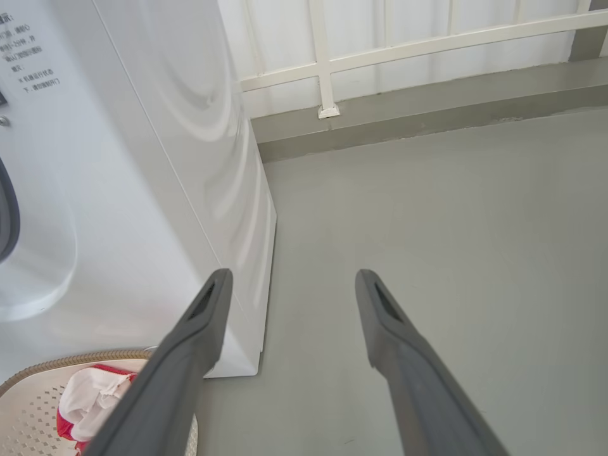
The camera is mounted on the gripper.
Depth to the white railing near [320, 57], please.

901 mm

Are the camera and the raised grey kerb near [448, 101] separated by more than 610 mm? True or false?

true

What's the distance to pixel [304, 270] from the camera position?

637 mm

How much greater is the camera distance to pixel [490, 215] than to pixel [294, 398]?

214 mm

Quick one: depth of pixel [282, 158]?

1006 mm

Compared with pixel [140, 159], is pixel [465, 110] closer to the camera? True or false?

false

